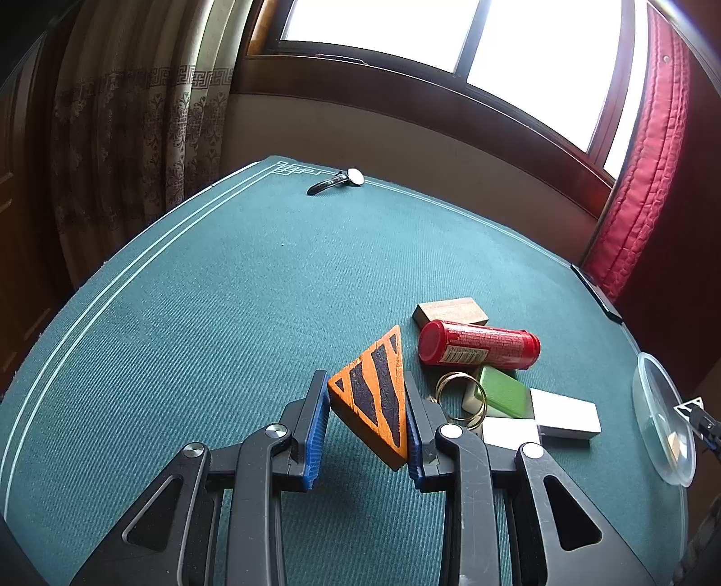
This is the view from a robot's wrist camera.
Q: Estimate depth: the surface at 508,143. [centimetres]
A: approx. 50.8 cm
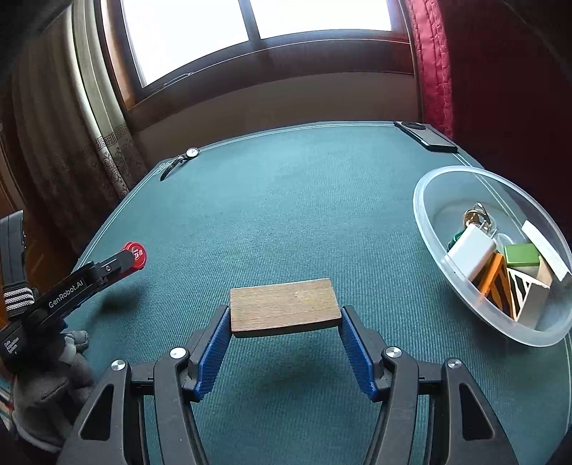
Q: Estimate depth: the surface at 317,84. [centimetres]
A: approx. 50.2 cm
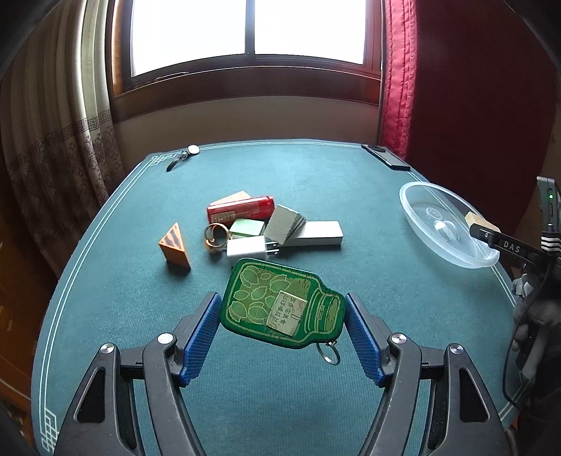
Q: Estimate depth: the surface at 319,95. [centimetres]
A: approx. 63.7 cm
